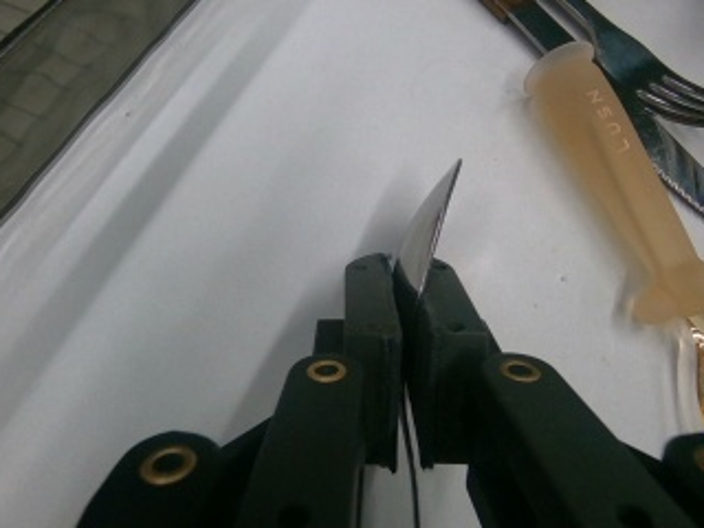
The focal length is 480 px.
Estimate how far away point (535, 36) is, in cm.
15.6
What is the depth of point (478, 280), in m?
0.121
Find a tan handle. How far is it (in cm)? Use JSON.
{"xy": [579, 113], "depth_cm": 12.8}
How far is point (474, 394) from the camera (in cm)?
7.1
